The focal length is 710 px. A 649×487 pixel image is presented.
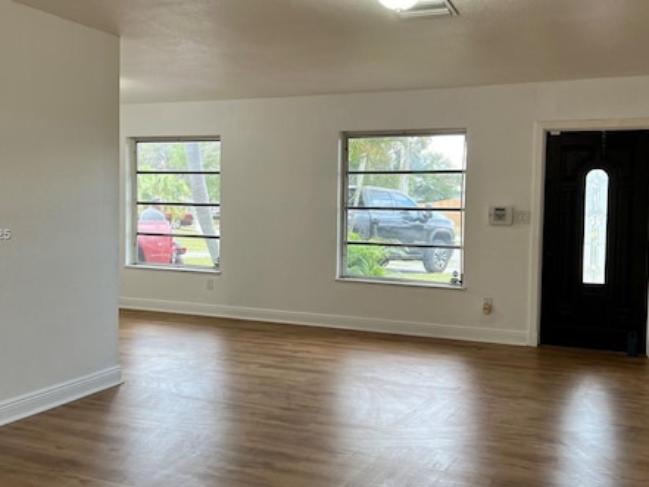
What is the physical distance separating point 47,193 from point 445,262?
391 centimetres

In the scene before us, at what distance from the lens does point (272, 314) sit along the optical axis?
24.2ft

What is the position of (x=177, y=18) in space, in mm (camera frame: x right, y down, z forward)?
(-850, -1300, 4029)

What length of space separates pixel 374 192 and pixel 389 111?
80 centimetres

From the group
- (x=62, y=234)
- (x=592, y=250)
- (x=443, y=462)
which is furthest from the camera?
(x=592, y=250)

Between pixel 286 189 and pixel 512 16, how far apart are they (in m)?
3.63

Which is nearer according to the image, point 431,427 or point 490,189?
point 431,427

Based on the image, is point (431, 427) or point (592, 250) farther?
point (592, 250)

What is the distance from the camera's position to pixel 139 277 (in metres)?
7.98

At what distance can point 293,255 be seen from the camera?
724cm

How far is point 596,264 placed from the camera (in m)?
6.26

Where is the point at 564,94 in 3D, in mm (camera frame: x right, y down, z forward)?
(2055, -1277, 6151)

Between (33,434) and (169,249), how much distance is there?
434 cm

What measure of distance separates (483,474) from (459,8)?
239cm

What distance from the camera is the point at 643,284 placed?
6.11 meters

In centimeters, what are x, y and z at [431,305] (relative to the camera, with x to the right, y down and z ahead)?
(101, 58, 674)

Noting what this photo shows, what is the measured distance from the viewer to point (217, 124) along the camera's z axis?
24.6ft

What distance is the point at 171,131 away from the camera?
773 cm

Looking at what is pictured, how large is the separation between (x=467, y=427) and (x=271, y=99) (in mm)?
4266

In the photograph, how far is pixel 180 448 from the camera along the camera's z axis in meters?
3.61

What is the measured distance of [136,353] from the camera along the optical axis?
573cm

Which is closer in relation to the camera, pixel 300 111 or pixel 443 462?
pixel 443 462

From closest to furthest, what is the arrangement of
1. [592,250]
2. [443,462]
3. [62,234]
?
1. [443,462]
2. [62,234]
3. [592,250]
